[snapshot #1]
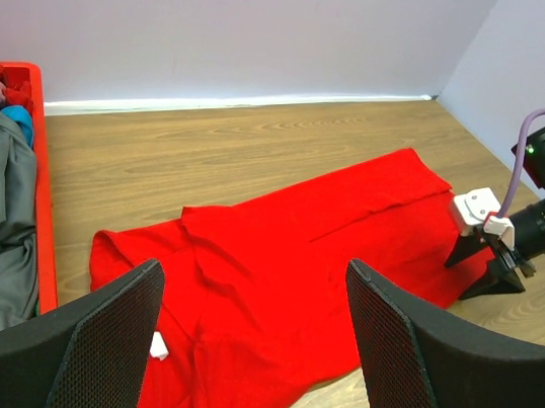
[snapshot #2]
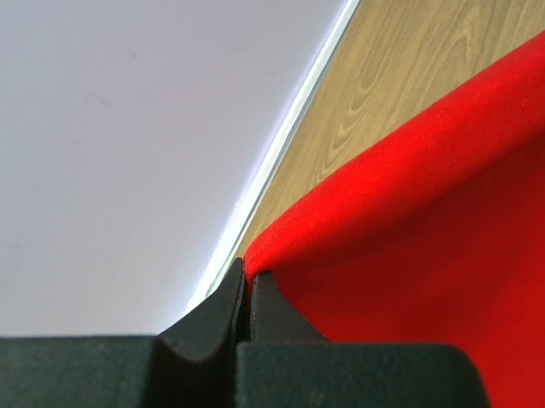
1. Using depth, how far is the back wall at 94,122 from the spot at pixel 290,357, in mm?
roughly 332 mm
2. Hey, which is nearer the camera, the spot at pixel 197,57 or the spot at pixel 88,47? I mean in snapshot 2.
the spot at pixel 88,47
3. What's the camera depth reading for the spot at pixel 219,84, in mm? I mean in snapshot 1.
roughly 732 mm
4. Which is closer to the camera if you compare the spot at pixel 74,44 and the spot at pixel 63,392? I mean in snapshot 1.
the spot at pixel 63,392
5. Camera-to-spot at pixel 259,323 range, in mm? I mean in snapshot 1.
roughly 438 mm
